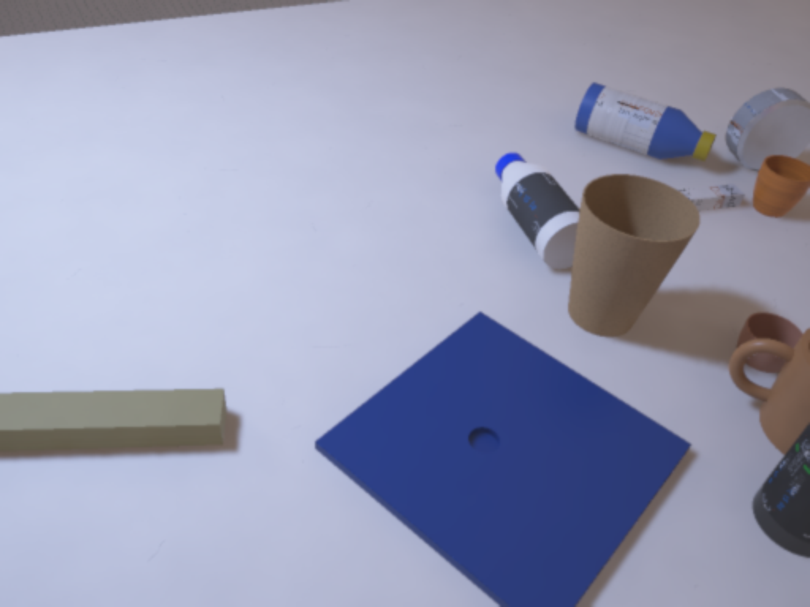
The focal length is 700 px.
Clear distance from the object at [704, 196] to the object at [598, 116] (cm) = 4.1
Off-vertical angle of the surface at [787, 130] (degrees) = 0
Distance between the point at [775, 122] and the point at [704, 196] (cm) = 12.4
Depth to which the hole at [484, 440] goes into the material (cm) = 0.6
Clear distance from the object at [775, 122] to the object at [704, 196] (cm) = 5.3
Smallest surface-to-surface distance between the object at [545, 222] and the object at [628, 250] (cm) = 2.5
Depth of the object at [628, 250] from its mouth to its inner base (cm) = 10.5
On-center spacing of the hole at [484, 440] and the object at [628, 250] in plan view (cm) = 17.7
